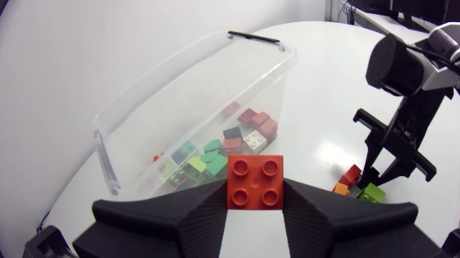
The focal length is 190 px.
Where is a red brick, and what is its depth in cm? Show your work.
Position in the image: (255, 180)
Endpoints: (255, 155), (255, 210)
Apparent span = 210 − 155 = 55 px
True span ≈ 2.9 cm
Distance = focal length × true span / apparent span = 190 × 2.9 / 55 = 10.0 cm
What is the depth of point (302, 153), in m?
0.33
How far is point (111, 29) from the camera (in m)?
0.32
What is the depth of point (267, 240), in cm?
24.8
